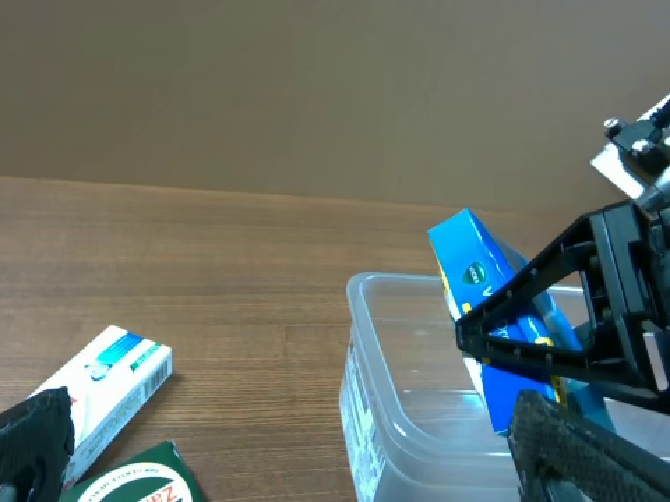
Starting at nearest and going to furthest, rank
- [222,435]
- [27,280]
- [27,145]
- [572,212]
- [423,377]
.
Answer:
[222,435], [423,377], [27,280], [27,145], [572,212]

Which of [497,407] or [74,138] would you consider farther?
[74,138]

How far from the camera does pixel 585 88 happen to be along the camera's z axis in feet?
1.96

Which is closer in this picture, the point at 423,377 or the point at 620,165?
the point at 620,165

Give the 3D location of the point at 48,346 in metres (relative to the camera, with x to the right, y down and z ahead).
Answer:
(-0.221, 0.074, 0.329)

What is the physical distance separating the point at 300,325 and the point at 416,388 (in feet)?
0.37

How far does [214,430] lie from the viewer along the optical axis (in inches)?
11.55

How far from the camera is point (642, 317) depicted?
0.16 metres

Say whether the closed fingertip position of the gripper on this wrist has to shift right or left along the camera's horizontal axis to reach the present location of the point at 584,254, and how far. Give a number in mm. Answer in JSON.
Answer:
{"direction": "right", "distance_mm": 106}

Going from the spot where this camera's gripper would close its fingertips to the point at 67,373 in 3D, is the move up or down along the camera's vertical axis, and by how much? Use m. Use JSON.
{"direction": "down", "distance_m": 0.042}

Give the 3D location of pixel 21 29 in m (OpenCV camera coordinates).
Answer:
(-0.336, -0.238, 0.454)

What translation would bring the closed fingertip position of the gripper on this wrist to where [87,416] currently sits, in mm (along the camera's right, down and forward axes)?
(-132, 61, 151)

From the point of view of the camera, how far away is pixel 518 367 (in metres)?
0.20

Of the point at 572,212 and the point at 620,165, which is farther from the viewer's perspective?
the point at 572,212

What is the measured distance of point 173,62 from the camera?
1.633 feet

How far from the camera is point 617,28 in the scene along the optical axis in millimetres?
564

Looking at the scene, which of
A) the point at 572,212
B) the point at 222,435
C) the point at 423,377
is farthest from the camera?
the point at 572,212

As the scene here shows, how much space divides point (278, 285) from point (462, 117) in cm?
33.3

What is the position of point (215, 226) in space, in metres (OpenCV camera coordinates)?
(-0.139, -0.028, 0.517)

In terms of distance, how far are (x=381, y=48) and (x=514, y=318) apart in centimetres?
41.6

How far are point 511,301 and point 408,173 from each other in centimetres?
43.7

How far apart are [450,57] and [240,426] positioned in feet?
1.55

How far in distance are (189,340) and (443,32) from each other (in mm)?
441

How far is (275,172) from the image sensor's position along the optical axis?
589mm

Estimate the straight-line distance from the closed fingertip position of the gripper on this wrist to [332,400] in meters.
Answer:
0.25

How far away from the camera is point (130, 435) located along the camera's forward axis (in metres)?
0.28

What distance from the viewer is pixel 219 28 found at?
48.9 centimetres
